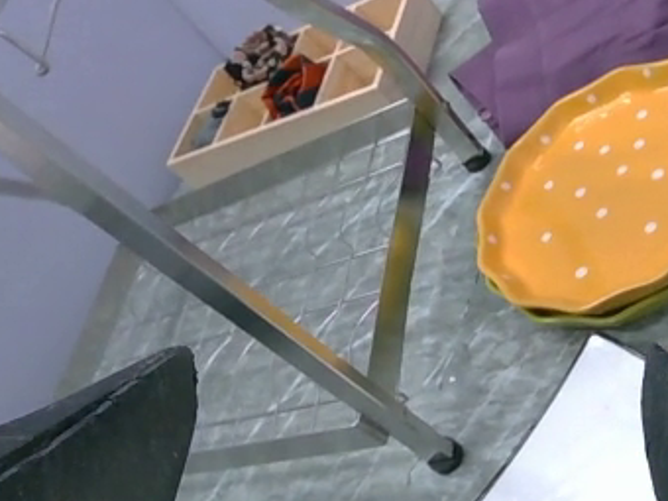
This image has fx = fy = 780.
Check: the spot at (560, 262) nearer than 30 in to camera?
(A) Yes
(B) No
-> A
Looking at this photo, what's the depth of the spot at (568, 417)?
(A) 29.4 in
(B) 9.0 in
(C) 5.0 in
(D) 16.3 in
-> D
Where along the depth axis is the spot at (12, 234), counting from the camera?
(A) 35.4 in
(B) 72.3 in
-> A
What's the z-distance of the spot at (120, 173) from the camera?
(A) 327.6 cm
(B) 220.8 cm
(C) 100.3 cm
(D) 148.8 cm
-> C
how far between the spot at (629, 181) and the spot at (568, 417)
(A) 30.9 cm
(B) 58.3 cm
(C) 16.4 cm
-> C
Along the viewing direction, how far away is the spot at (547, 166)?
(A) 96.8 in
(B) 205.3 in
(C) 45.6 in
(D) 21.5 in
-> D
